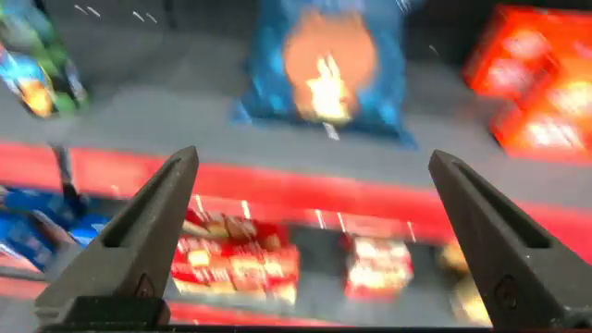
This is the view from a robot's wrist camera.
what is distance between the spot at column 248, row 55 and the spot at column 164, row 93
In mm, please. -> 152 mm
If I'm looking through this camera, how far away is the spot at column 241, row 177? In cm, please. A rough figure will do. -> 30 cm
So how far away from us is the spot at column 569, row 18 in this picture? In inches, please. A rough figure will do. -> 16 in
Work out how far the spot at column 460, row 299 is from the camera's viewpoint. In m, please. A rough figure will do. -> 0.60 m
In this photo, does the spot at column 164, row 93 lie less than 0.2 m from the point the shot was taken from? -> No
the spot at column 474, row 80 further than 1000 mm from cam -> No
